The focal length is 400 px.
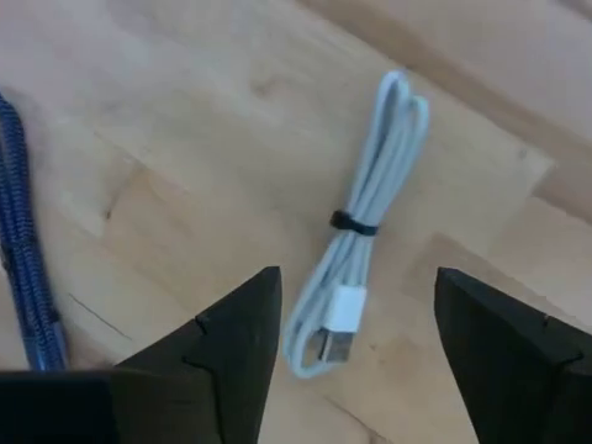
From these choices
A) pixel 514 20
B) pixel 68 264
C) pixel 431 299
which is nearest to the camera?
pixel 514 20

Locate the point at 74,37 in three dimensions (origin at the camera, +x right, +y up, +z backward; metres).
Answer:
(-0.094, 0.079, -0.177)

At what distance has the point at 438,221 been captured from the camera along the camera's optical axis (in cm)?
14.9

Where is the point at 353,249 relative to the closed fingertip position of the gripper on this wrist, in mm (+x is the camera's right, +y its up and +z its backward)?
(2, 8, -38)

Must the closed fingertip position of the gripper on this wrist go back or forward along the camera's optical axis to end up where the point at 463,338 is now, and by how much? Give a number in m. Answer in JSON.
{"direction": "back", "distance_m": 0.020}

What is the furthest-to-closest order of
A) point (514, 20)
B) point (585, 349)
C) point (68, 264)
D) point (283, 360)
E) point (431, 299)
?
point (68, 264)
point (283, 360)
point (431, 299)
point (514, 20)
point (585, 349)

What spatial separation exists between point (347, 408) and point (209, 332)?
125mm

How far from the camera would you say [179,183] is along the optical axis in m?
0.18

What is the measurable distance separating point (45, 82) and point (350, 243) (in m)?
0.15

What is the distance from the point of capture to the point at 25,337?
0.20 m

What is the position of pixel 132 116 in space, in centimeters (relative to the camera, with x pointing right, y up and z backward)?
(-6.9, 4.5, -17.6)

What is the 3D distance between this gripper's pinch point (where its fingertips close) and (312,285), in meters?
0.05

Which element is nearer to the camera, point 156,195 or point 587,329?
point 587,329

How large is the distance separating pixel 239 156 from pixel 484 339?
0.387ft

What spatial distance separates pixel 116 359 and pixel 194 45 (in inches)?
5.89

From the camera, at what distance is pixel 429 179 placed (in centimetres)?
14.7

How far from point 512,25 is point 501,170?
0.05 m

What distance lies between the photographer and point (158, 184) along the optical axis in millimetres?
178

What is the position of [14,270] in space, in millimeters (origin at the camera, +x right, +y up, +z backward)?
(-130, -23, -195)

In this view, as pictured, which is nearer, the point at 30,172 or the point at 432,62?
the point at 432,62

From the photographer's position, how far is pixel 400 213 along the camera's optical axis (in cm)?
15.2

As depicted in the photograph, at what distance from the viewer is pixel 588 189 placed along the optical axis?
13.3 centimetres

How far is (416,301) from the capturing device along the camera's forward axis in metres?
0.16

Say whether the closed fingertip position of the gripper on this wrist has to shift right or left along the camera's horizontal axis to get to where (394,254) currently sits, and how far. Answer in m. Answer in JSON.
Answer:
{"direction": "right", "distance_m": 0.020}

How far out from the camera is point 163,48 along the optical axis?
167mm

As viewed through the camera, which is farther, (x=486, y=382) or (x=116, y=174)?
(x=116, y=174)

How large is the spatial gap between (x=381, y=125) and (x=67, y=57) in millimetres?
141
